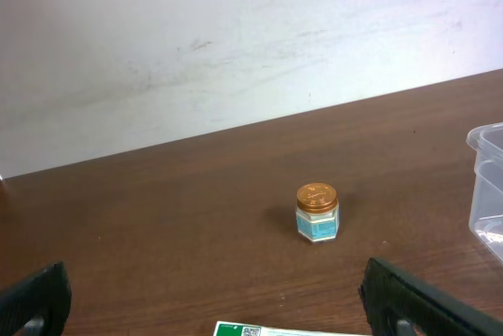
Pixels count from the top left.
the small jar left or right of hand	right
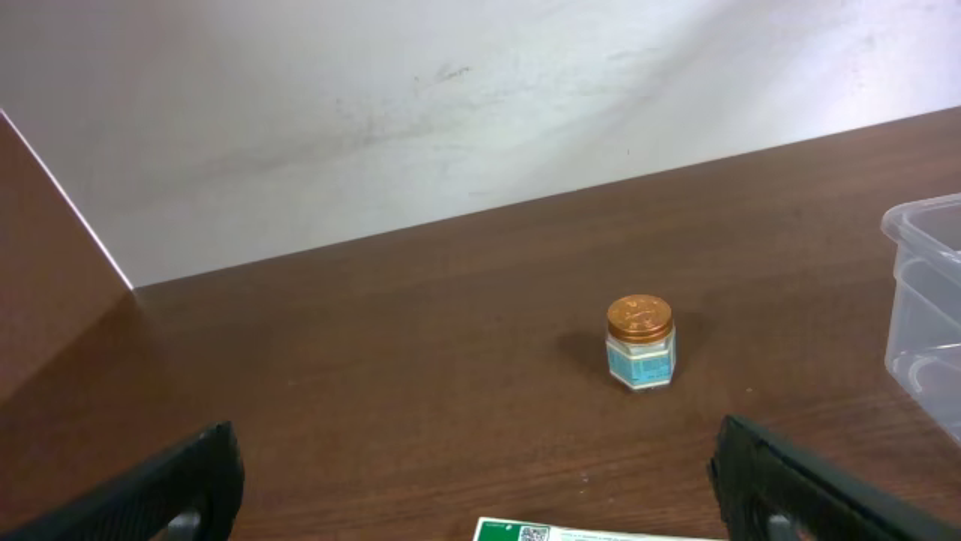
the small jar left or right of hand	right
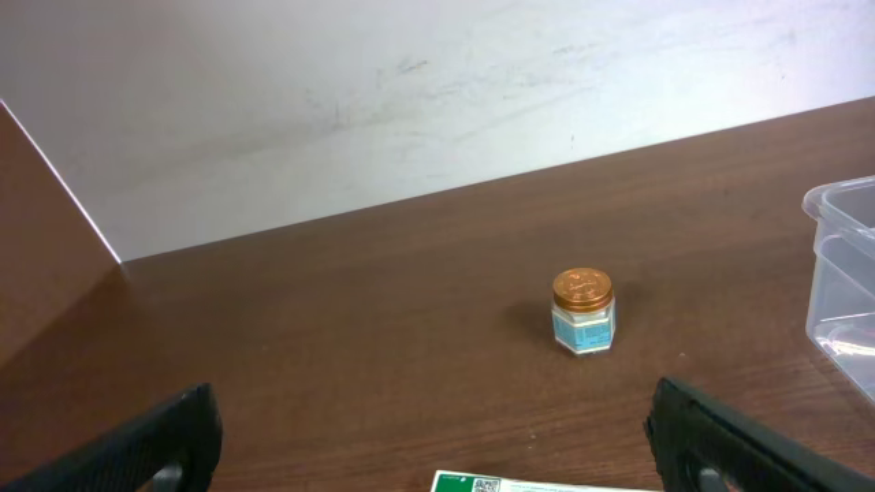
the small jar left or right of hand	right
